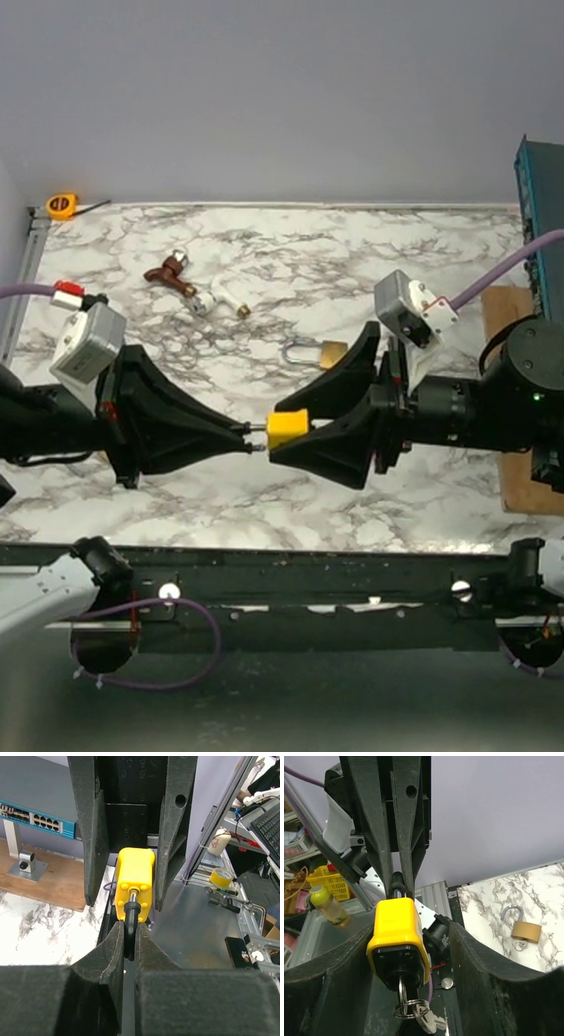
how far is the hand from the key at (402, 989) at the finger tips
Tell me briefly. 44 millimeters, roughly.
